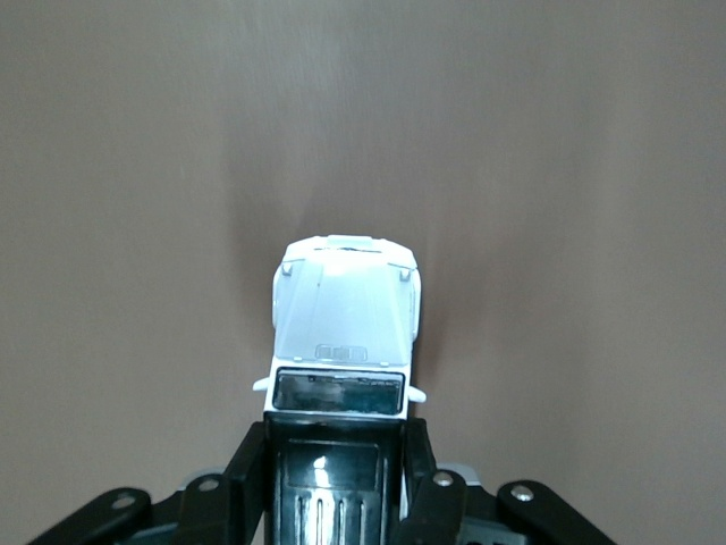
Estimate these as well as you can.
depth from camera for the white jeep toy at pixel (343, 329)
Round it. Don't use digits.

fourteen centimetres

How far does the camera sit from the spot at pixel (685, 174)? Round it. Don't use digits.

sixteen centimetres

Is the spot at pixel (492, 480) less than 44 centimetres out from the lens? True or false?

true

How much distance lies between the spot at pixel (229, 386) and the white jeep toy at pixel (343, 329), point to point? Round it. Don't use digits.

six centimetres

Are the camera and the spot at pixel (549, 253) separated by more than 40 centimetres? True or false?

false

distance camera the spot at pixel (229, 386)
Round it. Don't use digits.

seventeen centimetres

